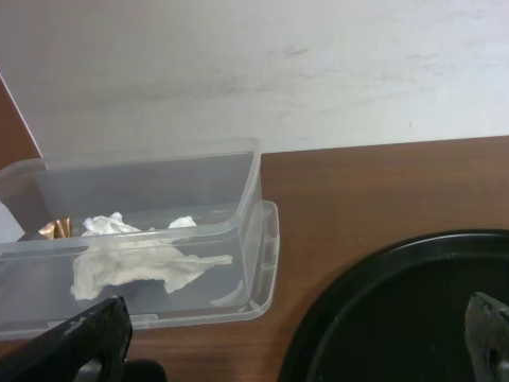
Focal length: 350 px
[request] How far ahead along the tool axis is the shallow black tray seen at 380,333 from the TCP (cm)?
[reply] 12.7 centimetres
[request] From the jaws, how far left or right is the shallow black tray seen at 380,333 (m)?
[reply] 0.064 metres to the right
